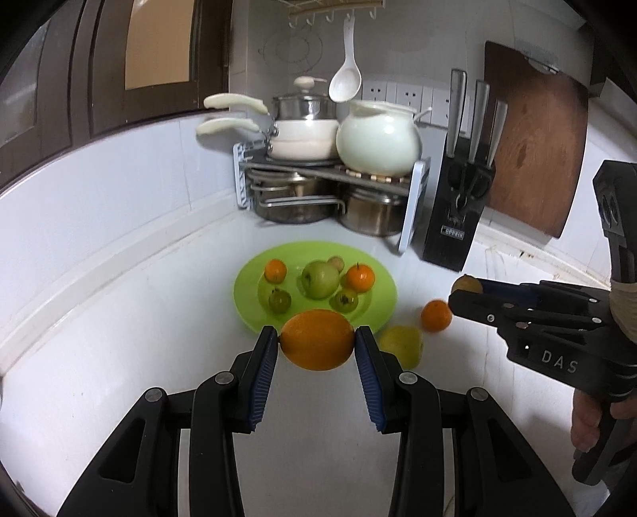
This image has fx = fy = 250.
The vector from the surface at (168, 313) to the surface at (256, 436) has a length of 210 mm.
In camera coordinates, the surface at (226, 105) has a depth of 372 mm.
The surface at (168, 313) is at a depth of 294 mm.
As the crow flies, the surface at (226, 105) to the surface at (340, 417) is 524 mm.
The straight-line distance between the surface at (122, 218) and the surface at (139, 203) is 45 mm.
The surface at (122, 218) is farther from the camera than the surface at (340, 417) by 139 mm.
